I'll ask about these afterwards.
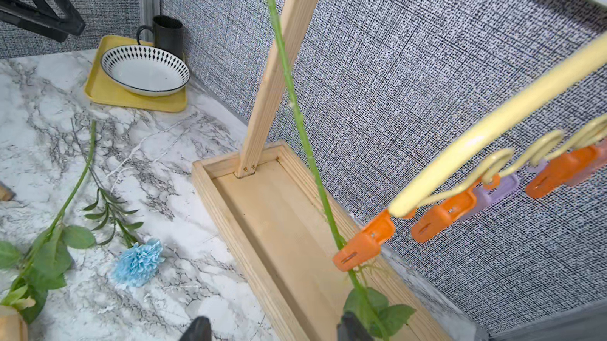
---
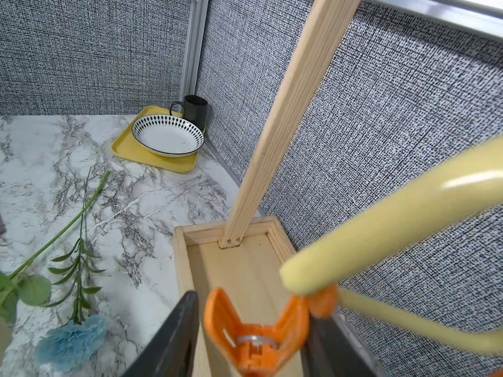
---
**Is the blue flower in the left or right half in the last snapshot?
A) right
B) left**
B) left

